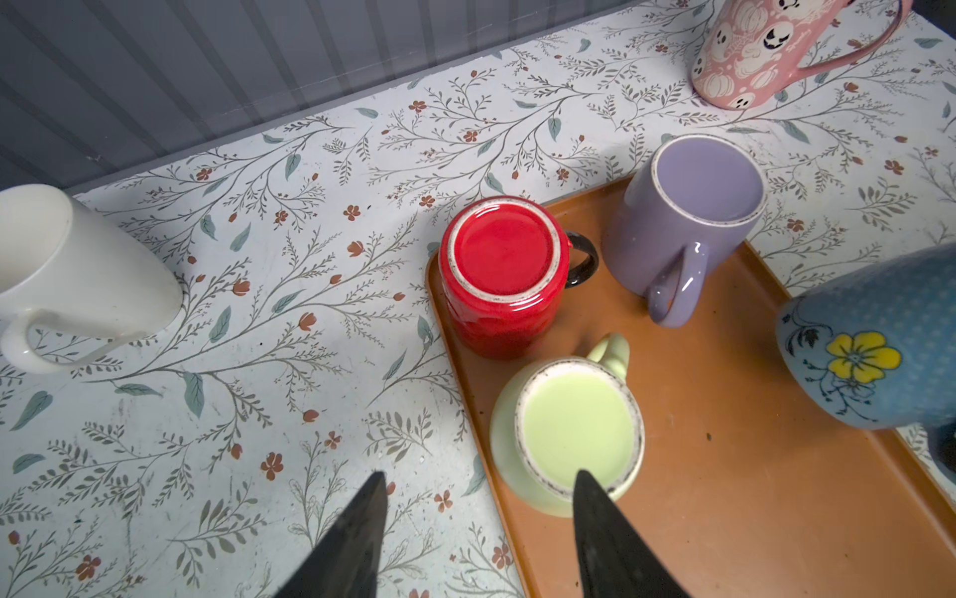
Suppose a straight sweep across the picture passes the red mug at pixel column 506, row 243 and then the white mug at pixel column 84, row 283. Does it end on the right or left side?
=> left
In the camera view, is neither 'the gripper is left of the pink mug at pixel column 762, row 38' nor 'the pink mug at pixel column 762, row 38 is right of the gripper' false?
=> yes
Which way should the gripper drift, right or left, to steer clear of the blue mug at pixel column 868, row 331?
=> left
When rendering a z-buffer whose values increase with distance from the camera, which has the larger value, the pink mug at pixel column 762, row 38 or the pale green mug at pixel column 565, row 418?
=> the pink mug
Leaving out the nearer of the blue mug at pixel column 868, row 331 and the pink mug at pixel column 762, row 38 to the camera, is the pink mug at pixel column 762, row 38 the one left?
=> yes
If this photo were flipped top-to-bottom, would the blue mug at pixel column 868, row 331 be to the right or left of the red mug at pixel column 506, row 243?
=> right
